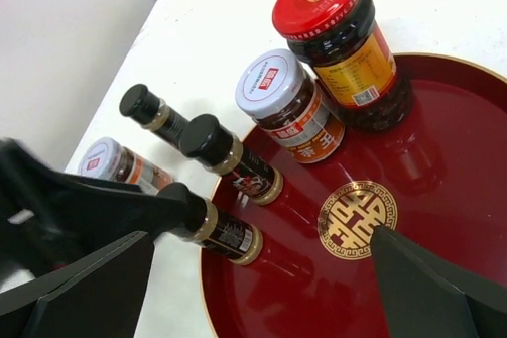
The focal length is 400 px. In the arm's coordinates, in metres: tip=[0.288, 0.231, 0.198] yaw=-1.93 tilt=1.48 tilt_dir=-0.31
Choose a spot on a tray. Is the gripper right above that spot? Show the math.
Tray: at (472, 178)
Going straight down, the gripper lands at: (406, 332)
Gap right in the image ≈ 0.071 m
Gap up in the image ≈ 0.099 m
Image right, in the arm's axes = (cos(yaw), sin(yaw)) = (cos(-1.93), sin(-1.93)) = (-0.352, -0.936)
Image up, in the arm's axes = (-sin(yaw), cos(yaw)) = (0.936, -0.352)
Move = gap right · image right + gap up · image up = 0.071 · (-0.352, -0.936) + 0.099 · (0.936, -0.352) = (0.068, -0.101) m
Target = tip + move = (0.288, 0.231) + (0.068, -0.101) = (0.356, 0.130) m
Length of the move = √(0.068² + (-0.101)²) = 0.122 m
Lined up (within 0.02 m)? 0.122 ≥ 0.02, so no
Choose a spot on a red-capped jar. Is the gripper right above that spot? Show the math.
Red-capped jar: at (325, 12)
Going straight down, the gripper lands at: (406, 332)
Gap right in the image ≈ 0.027 m (measured in the arm's xy plane; from this camera angle, the point appears left of the landing spot)
Gap up in the image ≈ 0.164 m
Image right, in the arm's axes = (cos(yaw), sin(yaw)) = (cos(-1.93), sin(-1.93)) = (-0.352, -0.936)
Image up, in the arm's axes = (-sin(yaw), cos(yaw)) = (0.936, -0.352)
Move = gap right · image right + gap up · image up = 0.027 · (-0.352, -0.936) + 0.164 · (0.936, -0.352) = (0.144, -0.083) m
Target = tip + move = (0.288, 0.231) + (0.144, -0.083) = (0.432, 0.148) m
Length of the move = √(0.144² + (-0.083)²) = 0.166 m
Lined up (within 0.02 m)? 0.166 ≥ 0.02, so no
